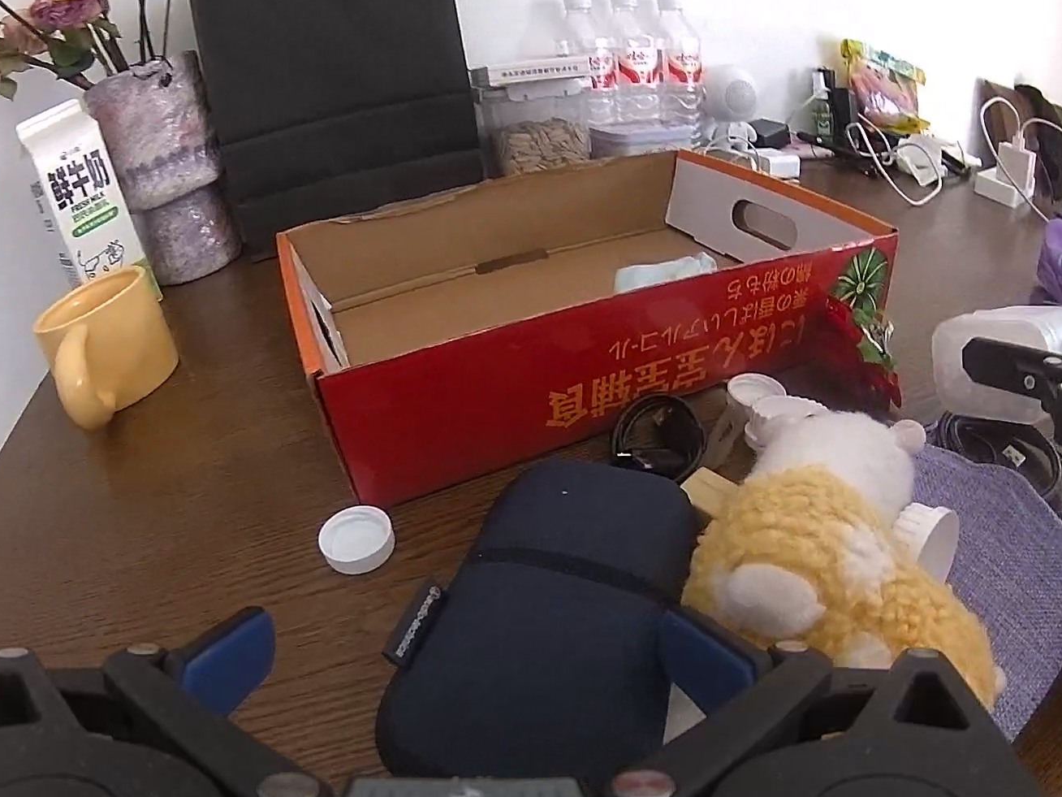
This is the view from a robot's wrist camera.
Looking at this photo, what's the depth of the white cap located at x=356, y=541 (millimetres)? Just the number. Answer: 235
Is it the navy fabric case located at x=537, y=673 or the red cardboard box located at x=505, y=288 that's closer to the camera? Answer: navy fabric case
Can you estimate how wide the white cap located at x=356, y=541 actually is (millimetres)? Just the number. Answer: 30
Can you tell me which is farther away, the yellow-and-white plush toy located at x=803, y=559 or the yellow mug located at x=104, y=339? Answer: yellow mug
